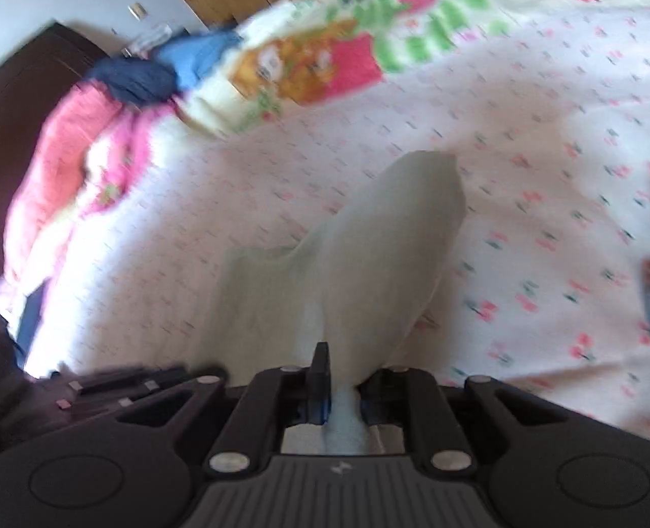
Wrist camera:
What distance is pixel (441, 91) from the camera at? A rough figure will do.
about 14 inches

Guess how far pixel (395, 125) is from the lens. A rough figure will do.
about 14 inches

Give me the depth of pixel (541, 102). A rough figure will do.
about 10 inches

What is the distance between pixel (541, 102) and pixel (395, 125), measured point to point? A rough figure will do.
about 6 inches

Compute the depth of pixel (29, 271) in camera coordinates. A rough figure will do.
about 27 inches

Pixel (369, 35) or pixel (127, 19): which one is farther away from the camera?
pixel (127, 19)

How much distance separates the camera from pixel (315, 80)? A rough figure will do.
about 20 inches

